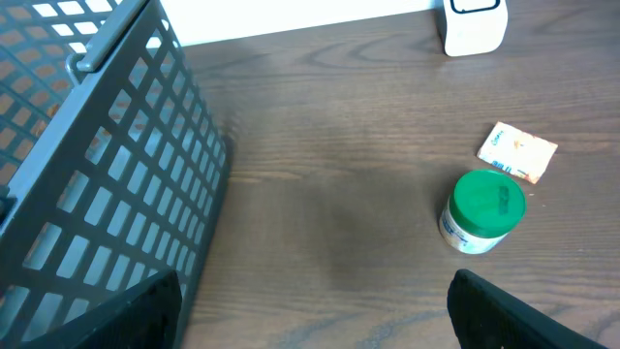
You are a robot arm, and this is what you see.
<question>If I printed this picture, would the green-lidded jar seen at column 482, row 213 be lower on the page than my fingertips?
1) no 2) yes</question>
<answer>1</answer>
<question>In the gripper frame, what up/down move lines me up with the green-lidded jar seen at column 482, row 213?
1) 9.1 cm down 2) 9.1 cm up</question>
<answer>1</answer>
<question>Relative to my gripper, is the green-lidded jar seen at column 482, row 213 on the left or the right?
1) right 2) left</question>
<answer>1</answer>
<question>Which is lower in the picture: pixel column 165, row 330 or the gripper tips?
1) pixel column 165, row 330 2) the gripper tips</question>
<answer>1</answer>
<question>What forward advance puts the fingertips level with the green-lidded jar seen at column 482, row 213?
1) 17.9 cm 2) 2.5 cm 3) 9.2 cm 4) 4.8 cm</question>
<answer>1</answer>
